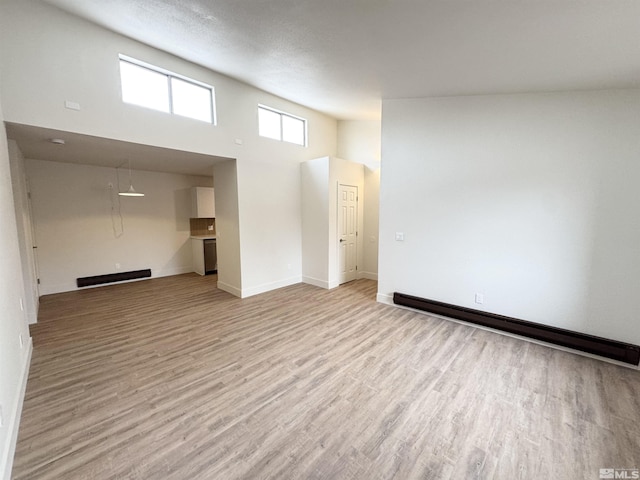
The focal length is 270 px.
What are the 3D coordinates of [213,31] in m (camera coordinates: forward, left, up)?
(2.97, 1.18, 2.31)

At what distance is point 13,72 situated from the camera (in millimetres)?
2777

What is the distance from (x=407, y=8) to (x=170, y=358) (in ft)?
13.3

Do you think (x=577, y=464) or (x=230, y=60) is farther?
(x=230, y=60)

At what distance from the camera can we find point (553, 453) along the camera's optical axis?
5.97ft

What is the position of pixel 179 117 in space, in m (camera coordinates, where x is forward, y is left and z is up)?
(4.02, 2.10, 1.83)

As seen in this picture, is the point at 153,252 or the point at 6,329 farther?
the point at 153,252

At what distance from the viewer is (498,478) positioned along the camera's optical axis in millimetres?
1646

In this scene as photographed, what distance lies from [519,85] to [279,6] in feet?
9.37

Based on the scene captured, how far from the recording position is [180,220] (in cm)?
695

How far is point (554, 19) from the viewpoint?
2104 mm

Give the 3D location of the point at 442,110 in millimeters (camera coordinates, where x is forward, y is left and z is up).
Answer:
(3900, -1781, 1882)

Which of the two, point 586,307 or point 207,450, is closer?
point 207,450

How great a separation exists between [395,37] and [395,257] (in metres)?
2.98

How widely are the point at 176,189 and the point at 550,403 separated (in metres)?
7.66

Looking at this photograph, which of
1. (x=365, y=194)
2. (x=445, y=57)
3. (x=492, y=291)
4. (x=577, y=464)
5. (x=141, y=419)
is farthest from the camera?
(x=365, y=194)

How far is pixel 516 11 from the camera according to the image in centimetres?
208

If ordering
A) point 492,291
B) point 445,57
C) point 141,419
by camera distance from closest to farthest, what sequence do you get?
1. point 141,419
2. point 445,57
3. point 492,291

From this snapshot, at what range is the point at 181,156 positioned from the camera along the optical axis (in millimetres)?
4535

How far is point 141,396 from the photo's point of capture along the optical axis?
237 centimetres

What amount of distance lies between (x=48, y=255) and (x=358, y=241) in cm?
629

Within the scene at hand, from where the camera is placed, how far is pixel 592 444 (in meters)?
1.90

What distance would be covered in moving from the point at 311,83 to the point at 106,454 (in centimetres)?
478
